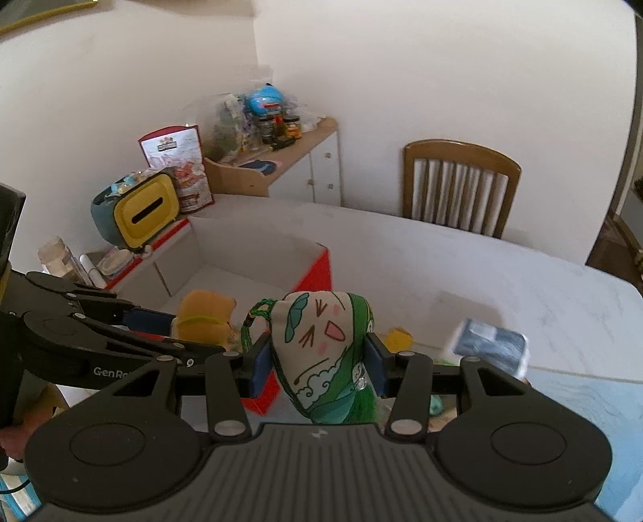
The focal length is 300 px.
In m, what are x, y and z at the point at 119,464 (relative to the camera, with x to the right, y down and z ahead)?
(-0.037, 0.037, 0.038)

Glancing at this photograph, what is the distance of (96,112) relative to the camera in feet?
1.686

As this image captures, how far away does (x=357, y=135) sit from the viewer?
3.710 ft

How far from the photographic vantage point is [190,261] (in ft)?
1.664

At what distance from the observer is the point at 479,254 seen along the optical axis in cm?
50.0

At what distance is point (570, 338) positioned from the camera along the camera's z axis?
338 mm

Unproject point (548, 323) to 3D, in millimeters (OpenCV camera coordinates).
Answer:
(364, 87, 368)

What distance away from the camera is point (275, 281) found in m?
0.472

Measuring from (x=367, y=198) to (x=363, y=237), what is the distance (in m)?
0.792

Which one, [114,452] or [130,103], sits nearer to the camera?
[114,452]

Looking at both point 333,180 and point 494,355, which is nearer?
point 494,355

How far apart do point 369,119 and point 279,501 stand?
4.015ft

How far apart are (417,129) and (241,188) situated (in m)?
0.716

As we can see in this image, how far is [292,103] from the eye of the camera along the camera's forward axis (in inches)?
41.73

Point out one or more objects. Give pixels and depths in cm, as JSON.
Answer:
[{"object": "green-and-cream cartoon-face pouch", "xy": [322, 345], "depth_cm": 12.1}]

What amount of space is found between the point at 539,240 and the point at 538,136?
1.548ft

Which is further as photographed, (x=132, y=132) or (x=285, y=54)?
(x=285, y=54)

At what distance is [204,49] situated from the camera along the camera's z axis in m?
0.764
